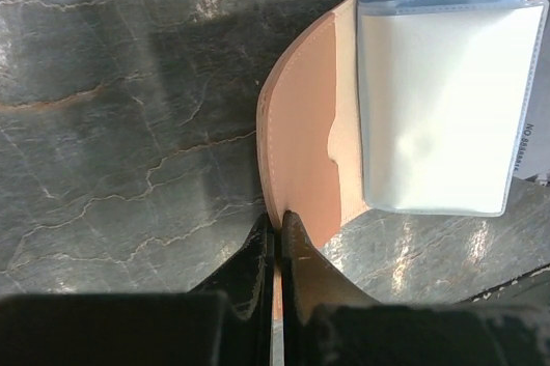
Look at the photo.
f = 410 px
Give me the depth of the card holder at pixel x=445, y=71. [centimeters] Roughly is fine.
Roughly 15 cm from the viewpoint.

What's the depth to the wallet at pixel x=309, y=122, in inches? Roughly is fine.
It's about 6 in away.

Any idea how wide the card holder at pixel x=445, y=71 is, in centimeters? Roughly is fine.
My estimate is 6 cm.

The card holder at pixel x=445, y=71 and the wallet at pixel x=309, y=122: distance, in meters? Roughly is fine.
About 0.05 m apart.

